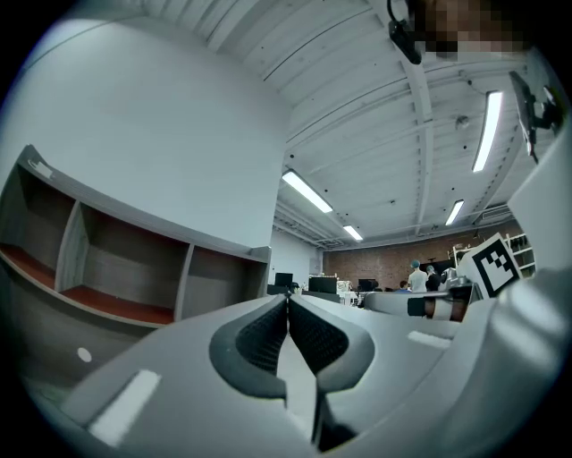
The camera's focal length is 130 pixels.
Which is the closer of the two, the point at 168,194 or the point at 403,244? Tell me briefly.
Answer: It looks like the point at 168,194 is nearer.
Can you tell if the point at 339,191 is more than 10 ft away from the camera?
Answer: Nope.
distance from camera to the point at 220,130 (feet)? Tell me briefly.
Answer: 1.7 ft from the camera.
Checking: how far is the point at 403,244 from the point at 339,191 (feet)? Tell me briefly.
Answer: roughly 11.1 ft
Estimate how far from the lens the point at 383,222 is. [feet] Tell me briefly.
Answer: Estimated at 11.2 ft.
